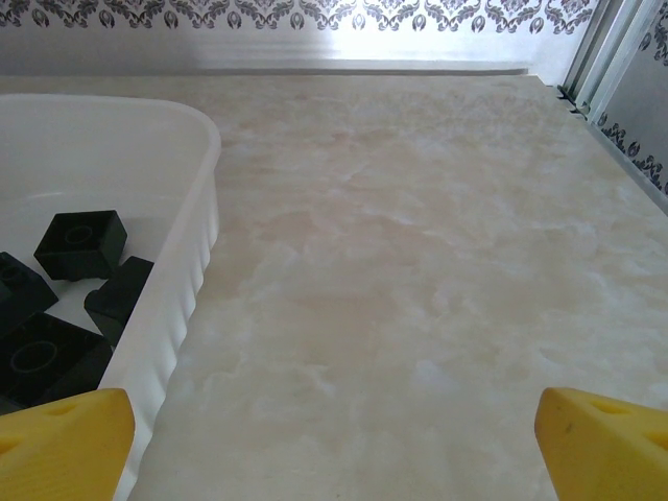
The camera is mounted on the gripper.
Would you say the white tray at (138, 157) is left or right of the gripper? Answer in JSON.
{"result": "left"}

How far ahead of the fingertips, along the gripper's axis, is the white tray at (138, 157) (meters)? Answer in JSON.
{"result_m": 0.162}

